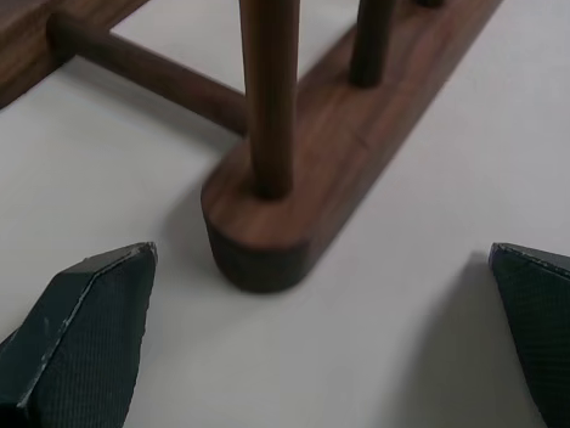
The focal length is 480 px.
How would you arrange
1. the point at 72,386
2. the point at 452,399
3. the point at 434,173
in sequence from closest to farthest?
the point at 72,386 → the point at 452,399 → the point at 434,173

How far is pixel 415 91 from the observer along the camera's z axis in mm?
120

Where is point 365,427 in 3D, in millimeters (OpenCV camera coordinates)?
(15, 41, 91)

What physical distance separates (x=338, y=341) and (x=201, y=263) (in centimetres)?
3.6

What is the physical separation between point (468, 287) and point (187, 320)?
0.06 meters

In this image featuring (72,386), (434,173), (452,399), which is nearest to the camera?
(72,386)

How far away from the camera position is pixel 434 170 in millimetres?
132

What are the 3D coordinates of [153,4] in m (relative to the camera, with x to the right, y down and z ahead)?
(-0.049, -0.078, 0.177)

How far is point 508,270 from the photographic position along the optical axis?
9.3 centimetres

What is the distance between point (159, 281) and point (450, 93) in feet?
0.35

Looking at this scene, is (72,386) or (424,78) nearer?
(72,386)

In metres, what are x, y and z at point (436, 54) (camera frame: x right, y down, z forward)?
(0.041, -0.043, 0.129)

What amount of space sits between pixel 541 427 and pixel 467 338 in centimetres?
2.1

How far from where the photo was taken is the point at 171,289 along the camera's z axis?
10.8 cm

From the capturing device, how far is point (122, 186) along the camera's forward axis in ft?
0.41

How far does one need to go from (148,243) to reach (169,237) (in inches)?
0.75

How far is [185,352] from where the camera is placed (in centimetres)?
10.0

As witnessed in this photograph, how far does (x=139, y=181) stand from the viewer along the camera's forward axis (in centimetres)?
12.5

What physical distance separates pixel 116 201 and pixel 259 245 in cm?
4.9

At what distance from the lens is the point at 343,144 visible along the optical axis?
4.25 inches

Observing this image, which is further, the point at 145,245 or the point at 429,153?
the point at 429,153

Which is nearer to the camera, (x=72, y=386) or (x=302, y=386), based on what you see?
(x=72, y=386)

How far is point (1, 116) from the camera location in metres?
0.14
